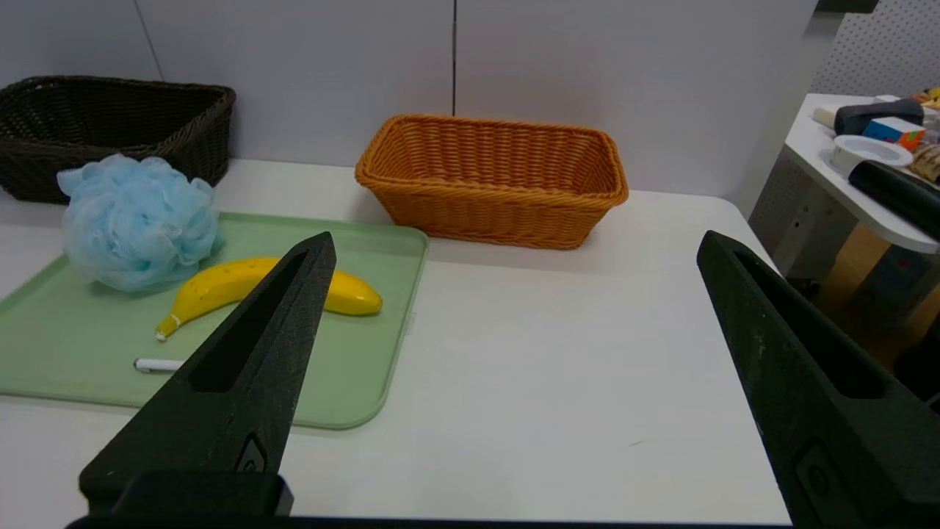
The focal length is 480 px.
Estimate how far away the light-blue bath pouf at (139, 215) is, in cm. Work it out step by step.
Actual size ≈ 12.3 cm
Opposite edges: (135, 160), (146, 289)
Apparent size = √((146 - 135)² + (289 - 160)²) = 129 px
Distance from the camera = focal length × actual size / apparent size = 480 × 12.3 / 129 = 45.8 cm
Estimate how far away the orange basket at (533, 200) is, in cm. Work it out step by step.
Actual size ≈ 28.5 cm
Opposite edges: (355, 171), (627, 192)
Apparent size = √((627 - 355)² + (192 - 171)²) = 273 px
Distance from the camera = focal length × actual size / apparent size = 480 × 28.5 / 273 = 50.1 cm
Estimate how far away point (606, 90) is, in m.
0.597
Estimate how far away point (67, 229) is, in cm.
40.9
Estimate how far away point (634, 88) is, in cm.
59.2
